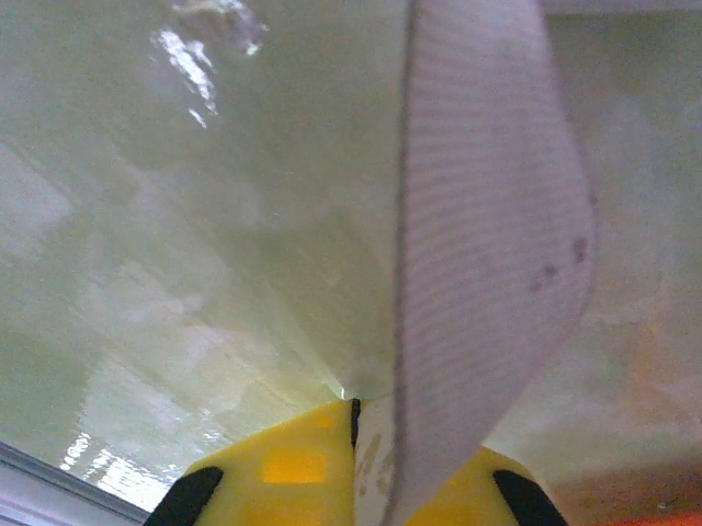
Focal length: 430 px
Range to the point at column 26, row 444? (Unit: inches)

4.5 in

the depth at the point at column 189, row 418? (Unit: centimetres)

10.2 cm

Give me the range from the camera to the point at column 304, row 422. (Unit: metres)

0.079 m

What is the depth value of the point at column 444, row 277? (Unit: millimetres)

64 mm

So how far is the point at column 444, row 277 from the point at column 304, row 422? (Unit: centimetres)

3.8 cm

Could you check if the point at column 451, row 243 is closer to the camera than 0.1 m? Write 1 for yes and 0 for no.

1

